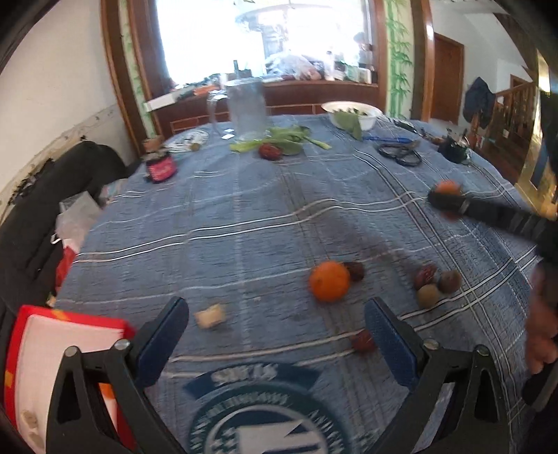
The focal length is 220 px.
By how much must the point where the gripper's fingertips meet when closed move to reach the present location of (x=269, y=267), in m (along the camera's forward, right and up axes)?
(0.078, -0.007, 0.005)

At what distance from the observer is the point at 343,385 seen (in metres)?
0.124

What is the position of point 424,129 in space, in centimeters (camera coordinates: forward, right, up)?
(47.6, 44.4, 32.4)

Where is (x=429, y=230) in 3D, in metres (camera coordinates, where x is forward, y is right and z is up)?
(0.216, 0.187, 0.008)

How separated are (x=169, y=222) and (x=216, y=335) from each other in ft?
0.595

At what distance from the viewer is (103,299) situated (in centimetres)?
19.0

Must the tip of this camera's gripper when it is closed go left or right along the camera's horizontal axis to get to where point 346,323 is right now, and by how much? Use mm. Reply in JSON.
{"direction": "right", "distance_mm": 57}

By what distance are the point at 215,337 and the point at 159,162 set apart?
337 mm

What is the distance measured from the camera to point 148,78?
0.810 m

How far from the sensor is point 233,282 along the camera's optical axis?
0.200 meters

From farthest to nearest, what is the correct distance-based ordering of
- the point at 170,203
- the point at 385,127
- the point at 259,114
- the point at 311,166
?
the point at 385,127 > the point at 259,114 > the point at 311,166 > the point at 170,203

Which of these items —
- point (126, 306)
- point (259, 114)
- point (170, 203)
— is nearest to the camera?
point (126, 306)

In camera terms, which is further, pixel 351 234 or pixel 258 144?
pixel 258 144

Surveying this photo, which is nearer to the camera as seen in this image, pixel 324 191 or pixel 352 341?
pixel 352 341

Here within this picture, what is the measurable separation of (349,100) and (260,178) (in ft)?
2.517

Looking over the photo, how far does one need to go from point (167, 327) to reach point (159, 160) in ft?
1.198

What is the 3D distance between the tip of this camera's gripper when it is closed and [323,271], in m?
0.052

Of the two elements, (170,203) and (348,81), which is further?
(348,81)

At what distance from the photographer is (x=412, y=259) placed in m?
0.188

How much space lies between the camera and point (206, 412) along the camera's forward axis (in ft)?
0.375

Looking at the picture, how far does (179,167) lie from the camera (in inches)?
15.89

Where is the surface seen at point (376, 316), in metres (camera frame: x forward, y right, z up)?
(0.091, 0.048, -0.038)

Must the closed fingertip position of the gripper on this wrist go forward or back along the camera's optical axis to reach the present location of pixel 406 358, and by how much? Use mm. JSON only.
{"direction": "back", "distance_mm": 70}

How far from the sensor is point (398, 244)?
0.675 feet

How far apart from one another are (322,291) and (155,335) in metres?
0.126

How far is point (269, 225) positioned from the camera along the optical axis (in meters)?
0.251

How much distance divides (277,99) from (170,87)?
0.720 metres
